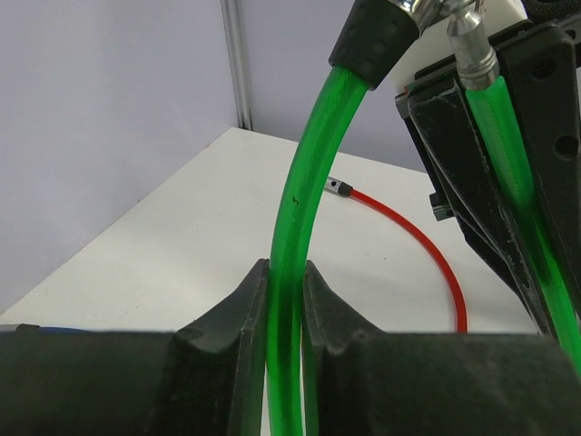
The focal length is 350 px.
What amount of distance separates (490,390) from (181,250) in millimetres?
606

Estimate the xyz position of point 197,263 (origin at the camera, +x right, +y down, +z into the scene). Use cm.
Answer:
(-15.7, 6.7, 57.6)

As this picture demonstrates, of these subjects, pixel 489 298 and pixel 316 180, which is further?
pixel 489 298

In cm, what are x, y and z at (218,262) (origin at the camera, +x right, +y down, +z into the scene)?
(-12.2, 6.5, 57.6)

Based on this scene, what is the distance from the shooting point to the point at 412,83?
0.166 metres

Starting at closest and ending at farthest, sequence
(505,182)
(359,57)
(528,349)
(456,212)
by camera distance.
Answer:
(528,349)
(359,57)
(505,182)
(456,212)

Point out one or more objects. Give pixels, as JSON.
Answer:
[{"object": "cable", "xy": [298, 218]}]

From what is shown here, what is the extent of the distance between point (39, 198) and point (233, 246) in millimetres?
297

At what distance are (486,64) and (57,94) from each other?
565mm

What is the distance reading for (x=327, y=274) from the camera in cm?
55.2

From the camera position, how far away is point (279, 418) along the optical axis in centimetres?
12.0

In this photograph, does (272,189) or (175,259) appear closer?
(175,259)

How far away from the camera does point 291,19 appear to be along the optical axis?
71.6 centimetres

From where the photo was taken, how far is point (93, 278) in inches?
22.07

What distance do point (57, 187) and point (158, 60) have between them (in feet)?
0.936

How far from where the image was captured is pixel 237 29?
2.525 feet

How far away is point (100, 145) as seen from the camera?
0.580 meters

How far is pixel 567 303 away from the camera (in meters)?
0.147
